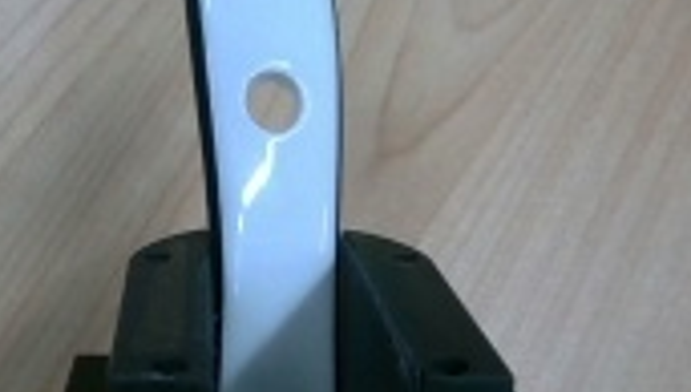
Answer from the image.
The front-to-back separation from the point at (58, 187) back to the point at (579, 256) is 2.4 centimetres.
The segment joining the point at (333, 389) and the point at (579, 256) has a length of 7.1 centimetres.
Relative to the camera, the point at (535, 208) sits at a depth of 15.6 centimetres.
